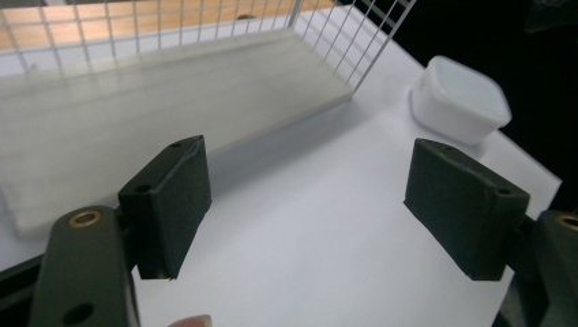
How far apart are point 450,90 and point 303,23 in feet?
0.87

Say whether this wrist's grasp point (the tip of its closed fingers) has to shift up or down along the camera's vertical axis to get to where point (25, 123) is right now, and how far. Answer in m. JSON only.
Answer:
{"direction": "up", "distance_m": 0.029}

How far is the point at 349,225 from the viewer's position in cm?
30.8

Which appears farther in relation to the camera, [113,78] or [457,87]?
[457,87]

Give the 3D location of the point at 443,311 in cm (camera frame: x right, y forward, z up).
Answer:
(15.1, 28.6, -14.4)

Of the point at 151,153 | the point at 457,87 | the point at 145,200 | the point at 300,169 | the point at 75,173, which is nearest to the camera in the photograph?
the point at 145,200

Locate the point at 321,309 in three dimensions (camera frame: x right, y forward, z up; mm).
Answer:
(27, 249, -124)

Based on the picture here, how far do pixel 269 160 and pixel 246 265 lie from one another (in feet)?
0.38

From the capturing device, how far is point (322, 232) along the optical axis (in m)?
0.29

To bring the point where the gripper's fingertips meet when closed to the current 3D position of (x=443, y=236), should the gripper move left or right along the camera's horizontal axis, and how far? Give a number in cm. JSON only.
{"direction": "right", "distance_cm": 3.9}

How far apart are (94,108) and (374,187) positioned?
302mm

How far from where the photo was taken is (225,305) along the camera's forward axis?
0.23 metres

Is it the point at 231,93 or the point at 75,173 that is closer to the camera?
the point at 75,173

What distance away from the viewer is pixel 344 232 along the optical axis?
0.988 feet

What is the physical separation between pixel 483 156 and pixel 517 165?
0.07 meters

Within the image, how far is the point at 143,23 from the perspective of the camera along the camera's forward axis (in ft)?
1.24

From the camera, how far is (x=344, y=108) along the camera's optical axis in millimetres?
418

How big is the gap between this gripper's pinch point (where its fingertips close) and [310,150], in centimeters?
24.4

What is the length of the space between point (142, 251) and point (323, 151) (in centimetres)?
29.3

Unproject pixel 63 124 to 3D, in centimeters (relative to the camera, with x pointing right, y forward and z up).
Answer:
(-19.5, 25.4, 3.4)

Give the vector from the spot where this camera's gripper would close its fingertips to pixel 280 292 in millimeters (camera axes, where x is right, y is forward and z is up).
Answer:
(-12, 139, -112)

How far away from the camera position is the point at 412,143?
0.42 m

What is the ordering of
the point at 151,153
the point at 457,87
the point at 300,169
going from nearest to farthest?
the point at 151,153, the point at 300,169, the point at 457,87

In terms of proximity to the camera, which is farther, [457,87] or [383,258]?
[457,87]

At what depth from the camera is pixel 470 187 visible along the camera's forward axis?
0.226ft

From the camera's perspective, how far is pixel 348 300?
0.26 metres

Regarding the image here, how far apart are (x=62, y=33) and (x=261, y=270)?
1.104ft
